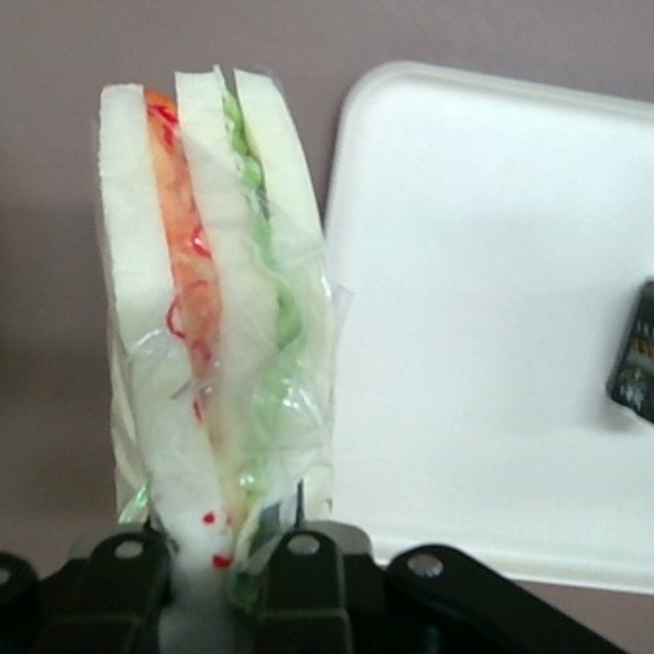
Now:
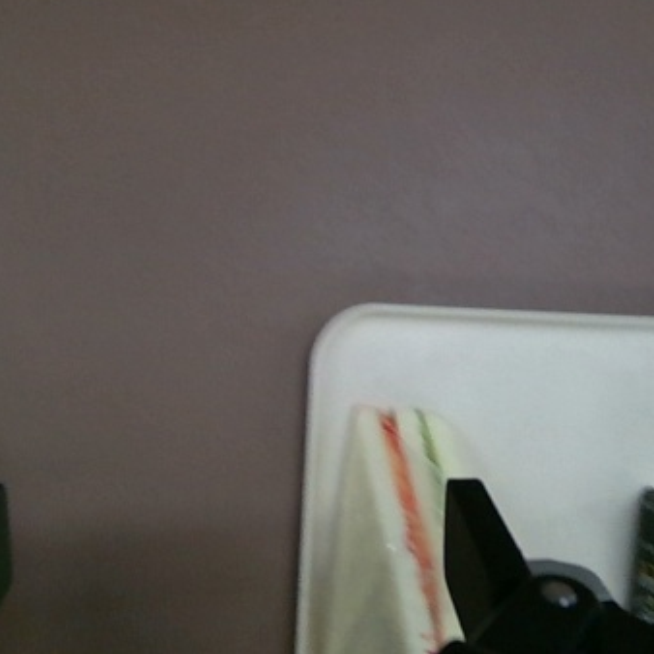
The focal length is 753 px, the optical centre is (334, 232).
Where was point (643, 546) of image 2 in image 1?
[638, 327]
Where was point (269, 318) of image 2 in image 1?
[303, 68]
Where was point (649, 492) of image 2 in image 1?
[651, 281]
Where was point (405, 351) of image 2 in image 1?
[437, 117]
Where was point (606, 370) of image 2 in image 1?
[633, 160]
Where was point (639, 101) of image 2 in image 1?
out of view
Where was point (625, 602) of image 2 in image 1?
[611, 376]
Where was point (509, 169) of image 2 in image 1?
out of view
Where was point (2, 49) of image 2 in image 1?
out of view
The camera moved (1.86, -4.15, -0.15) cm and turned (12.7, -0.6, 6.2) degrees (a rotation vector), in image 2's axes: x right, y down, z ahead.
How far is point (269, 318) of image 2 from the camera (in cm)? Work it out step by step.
Same point in image 1: (303, 68)
Lens distortion: small
With the camera's turn undone = (303, 68) rotated by (-12.7, 0.6, -6.2) degrees = (303, 241)
Shift in y = 241 - 318 = -77 px
Pixels from centre = 241 - 232 = 9 px
Depth = (focal length × move down - pixels from centre × move ahead) / shift = (753 × (-4.15) - 9 × (-0.15)) / (-77) = (-3124.95 - (-1.35)) / (-77) = -3123.6 / (-77) = 40.6 cm
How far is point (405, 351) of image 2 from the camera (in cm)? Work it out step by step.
Same point in image 1: (437, 117)
Lens distortion: small
With the camera's turn undone = (437, 117) rotated by (-12.7, 0.6, -6.2) degrees = (440, 274)
Shift in y = 274 - 351 = -77 px
Pixels from centre = 274 - 232 = 42 px
Depth = (focal length × move down - pixels from centre × move ahead) / shift = (753 × (-4.15) - 42 × (-0.15)) / (-77) = (-3124.95 - (-6.3)) / (-77) = -3118.65 / (-77) = 40.5 cm
